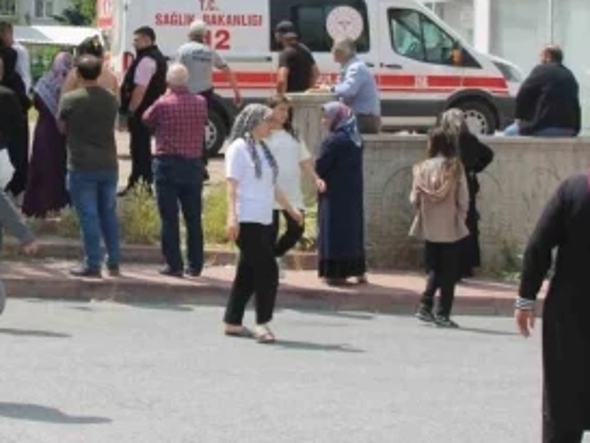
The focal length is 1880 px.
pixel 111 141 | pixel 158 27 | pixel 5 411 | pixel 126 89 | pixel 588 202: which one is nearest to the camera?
pixel 588 202

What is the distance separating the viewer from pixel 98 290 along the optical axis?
15.7 m

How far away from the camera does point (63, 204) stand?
1817cm

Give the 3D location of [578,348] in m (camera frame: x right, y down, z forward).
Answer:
(1.27, 0.57, 8.52)

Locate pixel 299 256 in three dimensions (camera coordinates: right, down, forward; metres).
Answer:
(0.04, 0.32, 17.59)

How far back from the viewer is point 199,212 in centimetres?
1608

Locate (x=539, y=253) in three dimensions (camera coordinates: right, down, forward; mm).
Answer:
(1088, 144, 8448)

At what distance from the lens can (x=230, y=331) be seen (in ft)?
45.3

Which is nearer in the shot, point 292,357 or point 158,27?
point 292,357

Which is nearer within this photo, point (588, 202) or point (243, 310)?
point (588, 202)

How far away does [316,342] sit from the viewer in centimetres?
1386

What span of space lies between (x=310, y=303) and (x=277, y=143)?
2339 mm

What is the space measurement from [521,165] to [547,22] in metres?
11.9

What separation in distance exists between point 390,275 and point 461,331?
251cm

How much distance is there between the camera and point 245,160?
13.3m

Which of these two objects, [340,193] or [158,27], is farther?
[158,27]

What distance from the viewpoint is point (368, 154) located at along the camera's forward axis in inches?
697

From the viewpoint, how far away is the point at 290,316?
1546 cm

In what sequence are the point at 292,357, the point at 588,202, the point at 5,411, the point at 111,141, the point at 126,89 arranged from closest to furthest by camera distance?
the point at 588,202 → the point at 5,411 → the point at 292,357 → the point at 111,141 → the point at 126,89

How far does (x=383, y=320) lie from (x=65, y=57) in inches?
174

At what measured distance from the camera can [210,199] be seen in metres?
19.8

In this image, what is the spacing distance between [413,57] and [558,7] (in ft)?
16.6

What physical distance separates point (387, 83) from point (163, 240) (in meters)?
9.26
